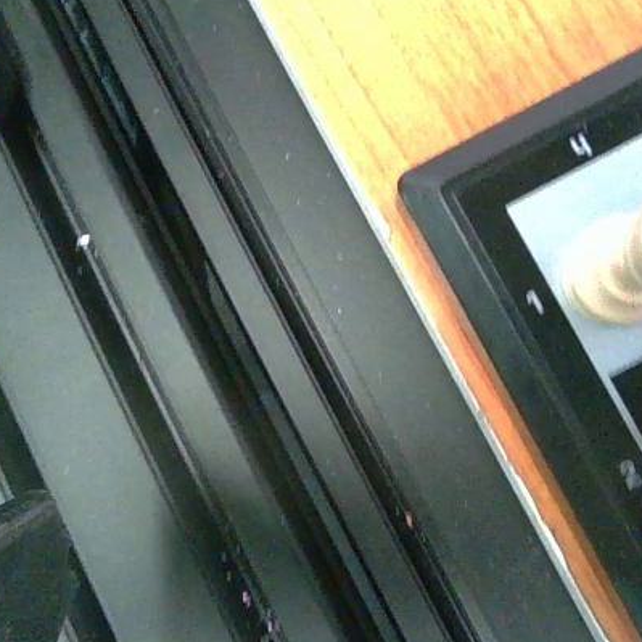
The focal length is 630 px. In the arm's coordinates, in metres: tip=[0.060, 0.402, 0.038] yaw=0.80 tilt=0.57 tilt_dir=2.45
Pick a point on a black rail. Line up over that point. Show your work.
Black rail: pixel (222, 417)
Where the gripper would land: (385, 494)
Gap right in the picture ≈ -0.032 m
Gap up in the picture ≈ 0.017 m
Picture right, in the arm's axes = (cos(yaw), sin(yaw)) = (cos(0.80), sin(0.80)) = (0.697, 0.717)
Picture up, in the arm's axes = (-sin(yaw), cos(yaw)) = (-0.717, 0.697)
Move = gap right * picture right + gap up * picture up = -0.032 * (0.697, 0.717) + 0.017 * (-0.717, 0.697) = (-0.034, -0.011) m
Target = tip + move = (0.060, 0.402) + (-0.034, -0.011) = (0.026, 0.391) m
Distance to move = sqrt((-0.034)^2 + (-0.011)^2) = 0.036 m
Lined up before moving (within 0.02 m)? 0.036 >= 0.02, so no
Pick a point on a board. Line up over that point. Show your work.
Board: pixel (470, 263)
Where the gripper would land: (385, 494)
Gap right in the picture ≈ 0.016 m
Gap up in the picture ≈ 0.044 m
Picture right, in the arm's axes = (cos(yaw), sin(yaw)) = (cos(0.80), sin(0.80)) = (0.697, 0.717)
Picture up, in the arm's axes = (-sin(yaw), cos(yaw)) = (-0.717, 0.697)
Move = gap right * picture right + gap up * picture up = 0.016 * (0.697, 0.717) + 0.044 * (-0.717, 0.697) = (-0.020, 0.042) m
Target = tip + move = (0.060, 0.402) + (-0.020, 0.042) = (0.040, 0.444) m
Distance to move = sqrt((-0.020)^2 + 0.042^2) = 0.047 m
Lined up before moving (within 0.02 m)? 0.047 >= 0.02, so no
